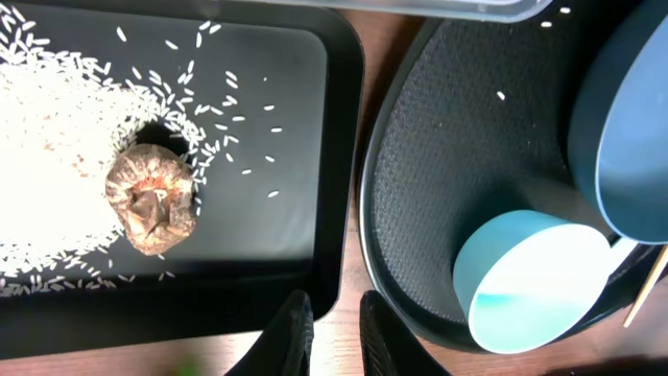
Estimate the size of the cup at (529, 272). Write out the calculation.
Real size ~ 11.4 cm
Edge pixels: (478, 343), (567, 221)
Apparent size = sqrt((567 - 478)**2 + (343 - 221)**2) = 151 px
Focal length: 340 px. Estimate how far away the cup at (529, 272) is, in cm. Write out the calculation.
Depth = focal length * real size / apparent size = 340 * 11.4 / 151 = 25.7 cm
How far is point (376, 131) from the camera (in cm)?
20.8
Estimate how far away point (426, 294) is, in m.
0.291
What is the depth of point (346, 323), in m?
0.288
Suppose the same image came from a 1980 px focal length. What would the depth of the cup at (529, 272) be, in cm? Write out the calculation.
Depth = focal length * real size / apparent size = 1980 * 11.4 / 151 = 149.5 cm
